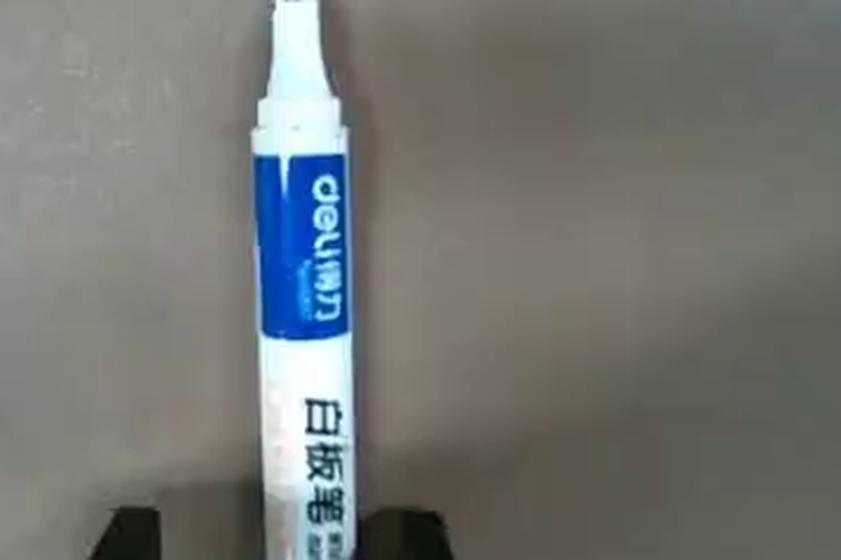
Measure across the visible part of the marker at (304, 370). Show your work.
Physical size ≈ 1.4 cm
Edges: (261, 371), (352, 369)
Apparent size = √((352 - 261)² + (371 - 369)²) = 91 px
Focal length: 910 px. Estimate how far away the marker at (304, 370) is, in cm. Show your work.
Depth = focal length · physical size / apparent size = 910 · 1.4 / 91 = 14.0 cm
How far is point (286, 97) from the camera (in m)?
0.13
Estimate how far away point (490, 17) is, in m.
0.14
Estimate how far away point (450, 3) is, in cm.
14.0
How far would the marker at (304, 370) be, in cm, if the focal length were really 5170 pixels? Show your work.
Depth = focal length · physical size / apparent size = 5170 · 1.4 / 91 = 79.5 cm
